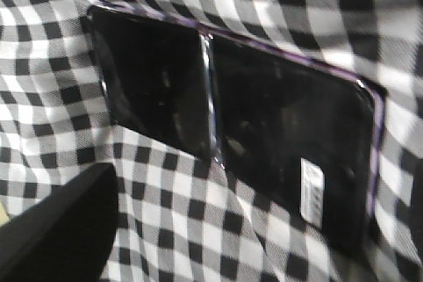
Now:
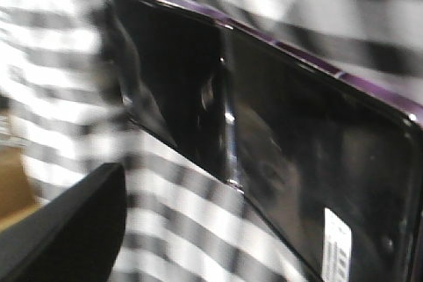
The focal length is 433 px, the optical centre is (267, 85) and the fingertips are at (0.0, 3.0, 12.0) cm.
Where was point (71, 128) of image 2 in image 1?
[28, 129]
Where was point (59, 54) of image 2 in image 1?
[14, 63]
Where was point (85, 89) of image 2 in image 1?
[42, 92]
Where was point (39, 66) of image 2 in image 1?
out of view
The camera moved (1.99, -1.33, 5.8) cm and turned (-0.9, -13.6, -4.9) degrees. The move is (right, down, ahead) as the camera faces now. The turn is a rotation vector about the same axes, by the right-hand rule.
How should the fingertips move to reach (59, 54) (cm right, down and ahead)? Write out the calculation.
Same point in image 1: (14, 63)
Lens distortion: small
With the camera's turn undone = (14, 63) rotated by (0.9, 13.6, 4.9) degrees = (139, 43)
Parallax in x = 139 - 59 = 80 px
Pixels from centre = 139 - 267 = -128 px
Depth = (focal length * move right - pixels from centre * move ahead) / parallax = (433 * 1.99 - (-128) * 5.8) / 80 = (861.67 - (-742.4)) / 80 = 1604.07 / 80 = 20.1 cm
Right of the camera = (x - centre x) * depth / focal length = (59 - 267) * 20.1 / 433 = -9.7 cm
Down from the camera = (y - centre y) * depth / focal length = (54 - 85) * 20.1 / 433 = -1.4 cm
Offset = (right, down, depth) - fingertips = (-9.7, -1.4, 20.1) - (0.0, 3.0, 12.0) = (-9.7, -4.4, 8.1) cm
Between the fingers? no
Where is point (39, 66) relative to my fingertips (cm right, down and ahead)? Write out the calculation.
Same point in image 1: out of view, so can't triangulate
Depth by eye ≈ 22.0 cm
Right of the camera = (x - centre x) * depth / focal length = (39 - 267) * 22.0 / 433 = -11.6 cm
Down from the camera = (y - centre y) * depth / focal length = (66 - 85) * 22.0 / 433 = -1.0 cm
Offset = (right, down, depth) - fingertips = (-11.6, -1.0, 22.0) - (0.0, 3.0, 12.0) = (-11.6, -4.0, 10.0) cm
Between the fingers? no
